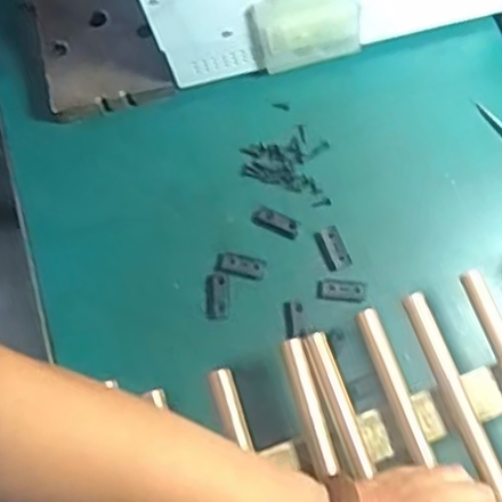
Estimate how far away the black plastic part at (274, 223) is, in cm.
61.3
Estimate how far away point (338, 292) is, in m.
0.590
